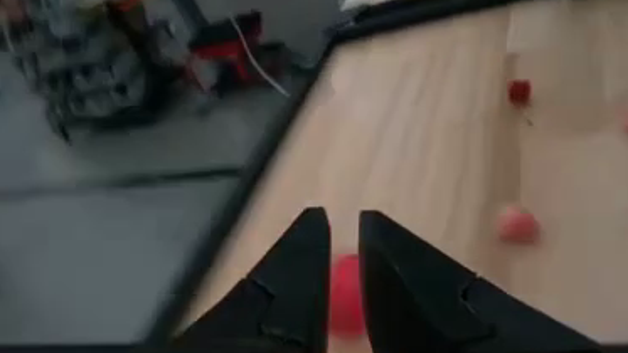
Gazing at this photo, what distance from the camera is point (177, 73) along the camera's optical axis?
342.4 centimetres

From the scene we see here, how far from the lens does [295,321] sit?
0.211 feet

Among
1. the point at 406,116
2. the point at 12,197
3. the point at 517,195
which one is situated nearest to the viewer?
the point at 517,195

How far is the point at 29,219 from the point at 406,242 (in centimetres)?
326.1

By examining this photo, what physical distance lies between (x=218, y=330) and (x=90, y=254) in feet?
8.332

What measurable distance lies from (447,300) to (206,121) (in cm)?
294.7

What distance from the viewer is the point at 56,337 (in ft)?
6.659

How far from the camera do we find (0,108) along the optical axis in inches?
194.20

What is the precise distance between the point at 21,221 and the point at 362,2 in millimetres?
2743

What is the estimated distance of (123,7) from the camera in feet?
10.171

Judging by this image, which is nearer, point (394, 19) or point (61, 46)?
point (394, 19)

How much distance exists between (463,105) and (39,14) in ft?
9.830

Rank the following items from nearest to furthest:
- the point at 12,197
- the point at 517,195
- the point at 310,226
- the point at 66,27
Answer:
the point at 310,226 → the point at 517,195 → the point at 66,27 → the point at 12,197

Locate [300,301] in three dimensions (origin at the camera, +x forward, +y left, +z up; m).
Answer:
(0.069, 0.002, -0.016)

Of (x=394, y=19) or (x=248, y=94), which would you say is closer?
(x=394, y=19)

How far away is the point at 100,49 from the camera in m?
2.967

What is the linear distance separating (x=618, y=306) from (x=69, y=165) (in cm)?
340.7

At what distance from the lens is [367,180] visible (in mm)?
541

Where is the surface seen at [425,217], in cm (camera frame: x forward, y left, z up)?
(47.0, -9.4, -3.5)

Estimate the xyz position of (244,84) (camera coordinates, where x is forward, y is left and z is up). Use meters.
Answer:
(3.028, 0.389, 0.516)

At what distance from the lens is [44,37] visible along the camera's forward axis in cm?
308.2

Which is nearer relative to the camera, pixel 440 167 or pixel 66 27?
pixel 440 167

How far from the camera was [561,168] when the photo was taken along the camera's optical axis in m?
0.446
